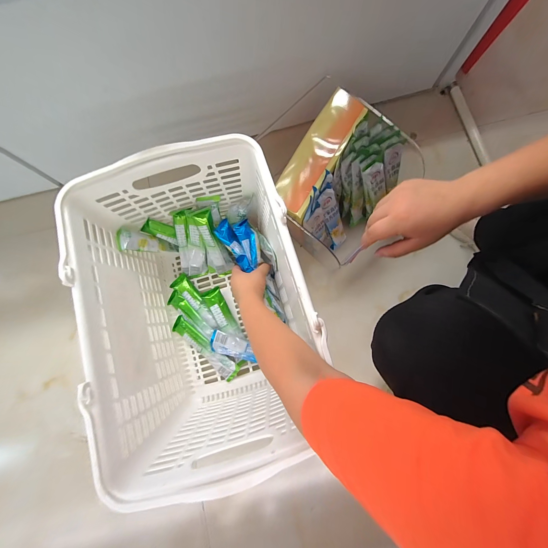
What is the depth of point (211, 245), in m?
0.50
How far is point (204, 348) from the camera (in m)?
0.50
